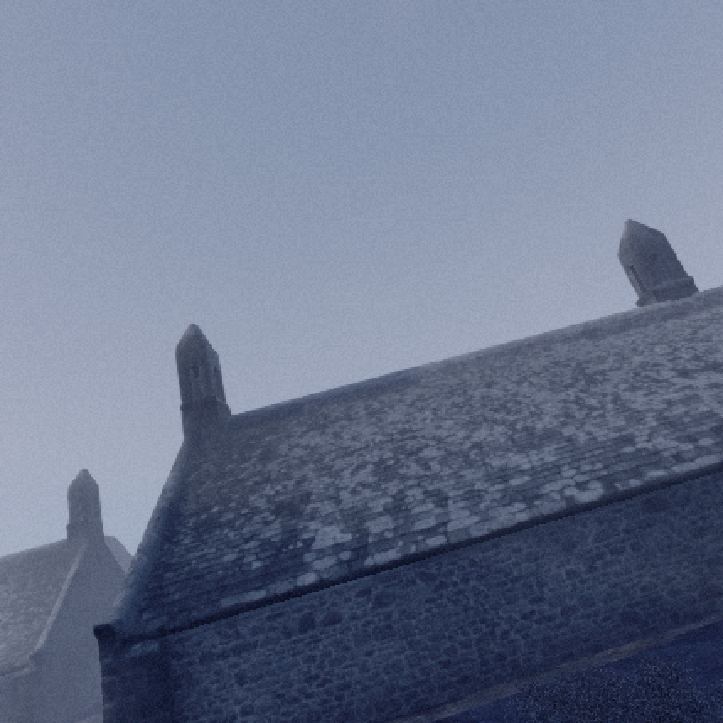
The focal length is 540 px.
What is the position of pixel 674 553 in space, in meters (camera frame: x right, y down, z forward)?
(7.08, 4.30, 12.29)

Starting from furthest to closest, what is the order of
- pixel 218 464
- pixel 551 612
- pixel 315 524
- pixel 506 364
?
pixel 506 364 > pixel 218 464 > pixel 315 524 > pixel 551 612

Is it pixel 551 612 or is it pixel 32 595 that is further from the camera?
pixel 32 595

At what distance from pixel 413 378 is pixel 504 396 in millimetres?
3885

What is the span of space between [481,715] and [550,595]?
3.09m

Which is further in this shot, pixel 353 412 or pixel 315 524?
pixel 353 412

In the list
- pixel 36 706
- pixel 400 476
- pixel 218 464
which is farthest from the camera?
pixel 36 706

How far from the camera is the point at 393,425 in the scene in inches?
685

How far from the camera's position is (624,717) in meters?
7.83

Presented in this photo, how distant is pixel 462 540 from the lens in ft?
40.9

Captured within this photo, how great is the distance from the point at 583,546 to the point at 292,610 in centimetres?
671

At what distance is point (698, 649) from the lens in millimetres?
10060

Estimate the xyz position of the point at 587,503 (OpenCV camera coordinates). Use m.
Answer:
(5.22, 3.24, 12.55)

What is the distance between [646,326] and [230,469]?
52.1 ft

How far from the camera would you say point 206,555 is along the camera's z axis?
46.1 feet

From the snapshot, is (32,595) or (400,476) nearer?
(400,476)

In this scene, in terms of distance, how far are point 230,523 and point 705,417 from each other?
1302 cm

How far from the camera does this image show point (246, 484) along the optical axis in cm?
1637

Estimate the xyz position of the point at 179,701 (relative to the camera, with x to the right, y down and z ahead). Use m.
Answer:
(-3.80, 7.11, 11.98)

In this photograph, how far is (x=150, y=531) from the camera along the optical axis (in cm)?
1504

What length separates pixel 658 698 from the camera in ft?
25.3

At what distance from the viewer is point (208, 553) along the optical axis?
14086 mm

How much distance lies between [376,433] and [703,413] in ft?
30.2
